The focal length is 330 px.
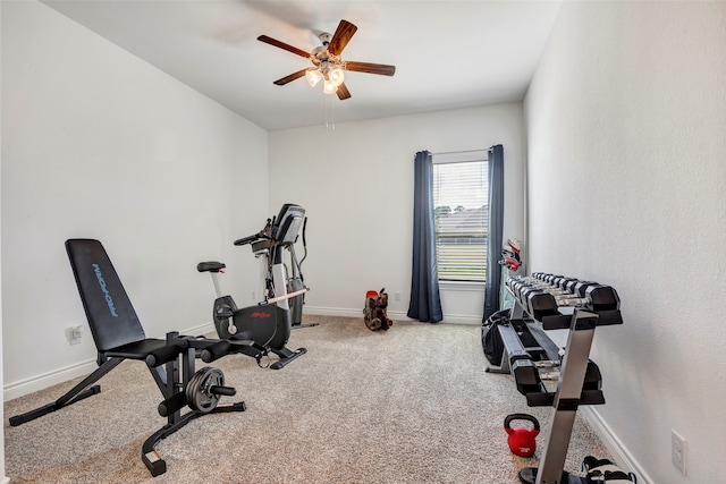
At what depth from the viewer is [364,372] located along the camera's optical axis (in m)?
2.61

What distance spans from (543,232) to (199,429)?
9.78ft

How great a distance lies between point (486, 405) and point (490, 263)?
2154 millimetres

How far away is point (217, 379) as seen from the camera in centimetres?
183

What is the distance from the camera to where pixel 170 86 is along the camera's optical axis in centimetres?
333

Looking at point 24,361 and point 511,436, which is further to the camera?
point 24,361

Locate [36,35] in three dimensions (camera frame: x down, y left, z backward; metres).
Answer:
(-1.44, 2.27, -2.29)

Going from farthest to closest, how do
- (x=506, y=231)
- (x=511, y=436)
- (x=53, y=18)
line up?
1. (x=506, y=231)
2. (x=53, y=18)
3. (x=511, y=436)

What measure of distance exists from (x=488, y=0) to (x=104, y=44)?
3041 millimetres

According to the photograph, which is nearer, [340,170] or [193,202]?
[193,202]

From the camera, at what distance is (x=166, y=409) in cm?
161

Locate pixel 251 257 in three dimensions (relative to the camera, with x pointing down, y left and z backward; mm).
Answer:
(222, 1563, -4586)

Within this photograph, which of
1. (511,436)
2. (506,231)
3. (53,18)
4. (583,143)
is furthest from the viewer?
(506,231)

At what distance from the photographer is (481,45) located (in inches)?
111

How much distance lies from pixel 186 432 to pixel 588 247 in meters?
2.46

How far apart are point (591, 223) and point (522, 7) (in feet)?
5.45

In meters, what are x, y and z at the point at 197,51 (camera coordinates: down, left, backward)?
(-1.67, 1.45, -2.88)

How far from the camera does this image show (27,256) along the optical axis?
2232 millimetres

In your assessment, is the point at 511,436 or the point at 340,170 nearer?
the point at 511,436

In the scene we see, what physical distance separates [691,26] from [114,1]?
3.19 meters

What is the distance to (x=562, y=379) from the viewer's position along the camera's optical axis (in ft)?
3.99

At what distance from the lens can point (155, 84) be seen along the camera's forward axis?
3172mm

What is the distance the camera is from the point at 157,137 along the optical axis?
318 cm
